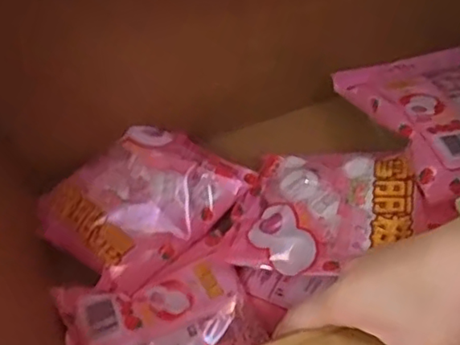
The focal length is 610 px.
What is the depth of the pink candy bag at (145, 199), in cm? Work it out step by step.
Endpoints: (100, 286), (246, 168)
True span: about 17.6 cm
Span in the image = sqrt((246 - 100)^2 + (286 - 168)^2) = 188 px
Distance = focal length * true span / span in the image = 610 * 17.6 / 188 = 57.1 cm
